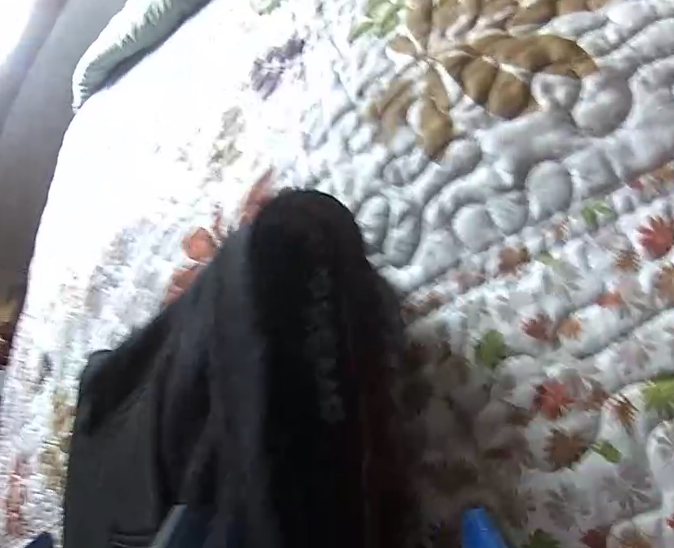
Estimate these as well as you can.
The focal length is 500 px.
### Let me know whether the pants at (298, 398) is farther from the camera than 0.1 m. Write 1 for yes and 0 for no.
1

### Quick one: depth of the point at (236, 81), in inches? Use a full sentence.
The range from the camera to the point at (236, 81) is 18.4 in.

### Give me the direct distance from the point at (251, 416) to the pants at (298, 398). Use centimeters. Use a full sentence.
A string stretched from the point at (251, 416) to the pants at (298, 398) would measure 1.7 cm.

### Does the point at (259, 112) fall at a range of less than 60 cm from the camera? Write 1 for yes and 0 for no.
1

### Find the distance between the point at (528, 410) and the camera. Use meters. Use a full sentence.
The camera sees the point at (528, 410) at a depth of 0.153 m.

